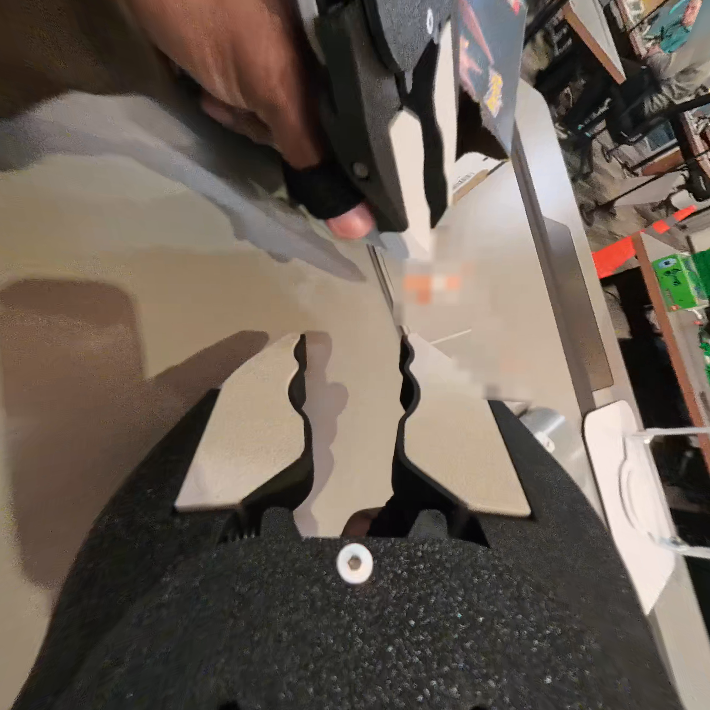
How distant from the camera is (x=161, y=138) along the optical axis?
0.559 feet

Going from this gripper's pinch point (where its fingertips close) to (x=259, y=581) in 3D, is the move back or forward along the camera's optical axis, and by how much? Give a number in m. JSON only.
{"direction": "back", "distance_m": 0.097}

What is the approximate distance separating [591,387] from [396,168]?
42.7 cm

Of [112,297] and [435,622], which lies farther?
[112,297]

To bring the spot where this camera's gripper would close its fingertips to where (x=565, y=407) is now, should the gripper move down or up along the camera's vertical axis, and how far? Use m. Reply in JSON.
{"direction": "down", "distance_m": 0.070}

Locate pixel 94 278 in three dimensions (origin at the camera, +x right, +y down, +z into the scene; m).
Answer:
(-0.123, -0.036, 0.141)

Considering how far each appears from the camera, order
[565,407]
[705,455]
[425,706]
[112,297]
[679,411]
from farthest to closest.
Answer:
[679,411] > [705,455] > [565,407] > [112,297] > [425,706]

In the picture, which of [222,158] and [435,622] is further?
[222,158]

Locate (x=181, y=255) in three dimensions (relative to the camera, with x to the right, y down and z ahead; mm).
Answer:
(-95, -55, 163)

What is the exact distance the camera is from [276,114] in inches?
4.14

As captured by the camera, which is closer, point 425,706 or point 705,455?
point 425,706

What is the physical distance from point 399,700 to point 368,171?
0.13 metres

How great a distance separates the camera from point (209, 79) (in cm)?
10.3

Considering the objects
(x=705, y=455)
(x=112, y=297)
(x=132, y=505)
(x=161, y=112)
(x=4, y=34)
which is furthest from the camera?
(x=705, y=455)

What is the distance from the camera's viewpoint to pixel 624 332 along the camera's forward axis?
2818mm

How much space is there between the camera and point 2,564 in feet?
0.36

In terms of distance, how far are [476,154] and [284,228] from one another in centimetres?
15.4

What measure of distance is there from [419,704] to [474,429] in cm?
5.5

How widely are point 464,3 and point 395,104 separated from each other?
0.27 m

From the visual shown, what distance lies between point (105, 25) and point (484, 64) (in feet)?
0.90

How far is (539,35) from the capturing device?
3523mm

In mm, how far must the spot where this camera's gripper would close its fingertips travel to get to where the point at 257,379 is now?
59

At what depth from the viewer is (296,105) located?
0.337 feet

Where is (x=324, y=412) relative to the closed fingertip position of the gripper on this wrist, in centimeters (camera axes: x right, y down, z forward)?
(-1.9, 4.5, 4.4)

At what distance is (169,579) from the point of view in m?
0.05

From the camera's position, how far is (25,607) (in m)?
0.11

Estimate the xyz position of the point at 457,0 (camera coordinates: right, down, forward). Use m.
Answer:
(0.043, -0.150, 0.126)
